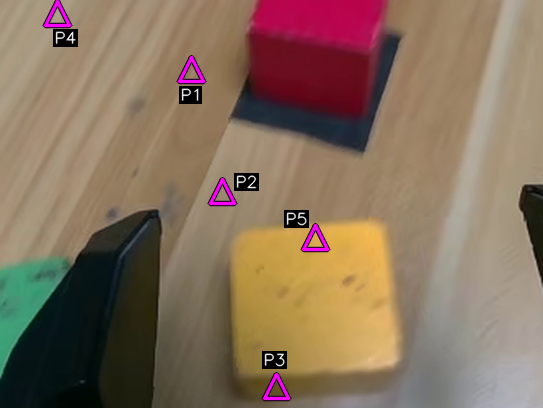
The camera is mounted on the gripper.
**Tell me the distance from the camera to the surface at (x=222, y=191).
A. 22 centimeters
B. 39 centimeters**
A

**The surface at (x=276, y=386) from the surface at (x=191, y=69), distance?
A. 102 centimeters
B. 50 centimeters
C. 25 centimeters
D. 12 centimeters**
D

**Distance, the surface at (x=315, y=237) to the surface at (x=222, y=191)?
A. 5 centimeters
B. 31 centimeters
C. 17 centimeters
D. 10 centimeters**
A

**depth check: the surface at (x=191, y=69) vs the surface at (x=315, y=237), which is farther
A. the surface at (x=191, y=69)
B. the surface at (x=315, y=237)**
A

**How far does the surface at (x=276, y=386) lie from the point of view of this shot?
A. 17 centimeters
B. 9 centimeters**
A

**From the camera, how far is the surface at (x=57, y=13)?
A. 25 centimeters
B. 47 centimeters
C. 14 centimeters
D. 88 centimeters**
A

